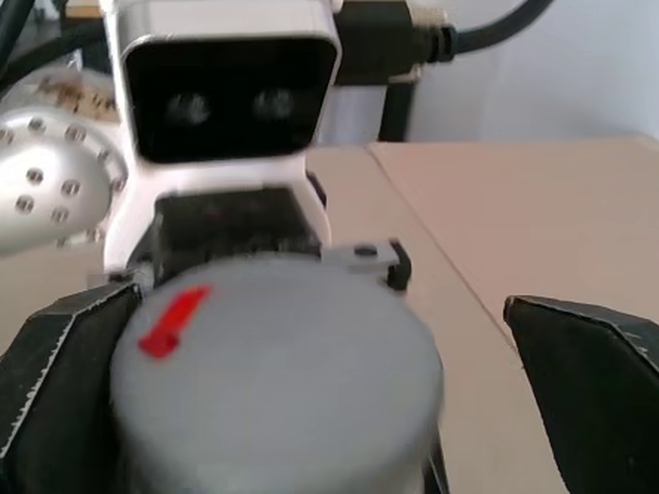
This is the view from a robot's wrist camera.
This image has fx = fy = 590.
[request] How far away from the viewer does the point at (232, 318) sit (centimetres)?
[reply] Approx. 8.7 centimetres
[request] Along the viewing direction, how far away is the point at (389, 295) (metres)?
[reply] Approx. 0.095 metres
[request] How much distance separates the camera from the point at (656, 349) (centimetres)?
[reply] Approx. 7.3 centimetres
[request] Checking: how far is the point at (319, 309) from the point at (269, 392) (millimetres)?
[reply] Approx. 19 millimetres
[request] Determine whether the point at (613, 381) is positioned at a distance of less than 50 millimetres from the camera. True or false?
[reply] False
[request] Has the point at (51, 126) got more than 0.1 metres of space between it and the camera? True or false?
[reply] True
